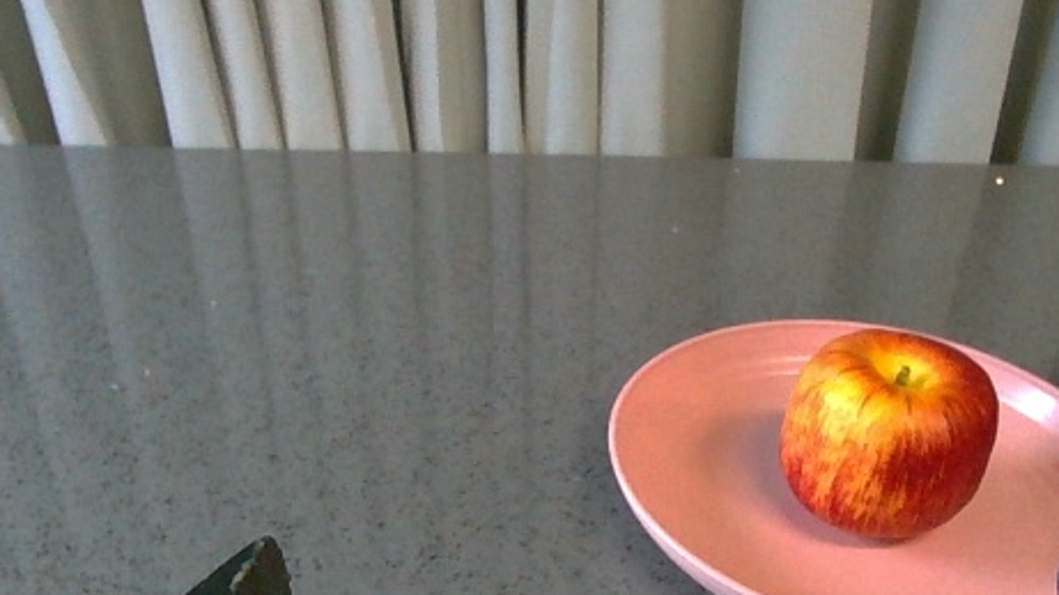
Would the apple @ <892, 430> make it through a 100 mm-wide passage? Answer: yes
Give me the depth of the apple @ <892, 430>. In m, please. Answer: 0.291 m
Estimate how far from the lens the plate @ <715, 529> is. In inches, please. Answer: 13.0 in
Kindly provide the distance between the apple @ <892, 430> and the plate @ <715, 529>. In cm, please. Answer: 7.5 cm
